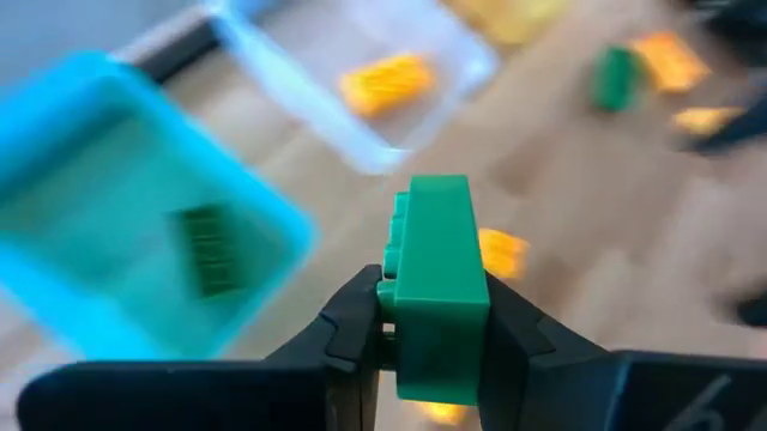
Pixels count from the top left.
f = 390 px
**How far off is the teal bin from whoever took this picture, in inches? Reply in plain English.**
The camera sees the teal bin at a depth of 11.0 in.

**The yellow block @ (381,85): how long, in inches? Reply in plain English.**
Tip to tip, the yellow block @ (381,85) measures about 3.0 in.

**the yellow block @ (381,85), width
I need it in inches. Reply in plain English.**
From the image, the width of the yellow block @ (381,85) is estimated at 1.5 in.

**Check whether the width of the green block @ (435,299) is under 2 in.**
Yes

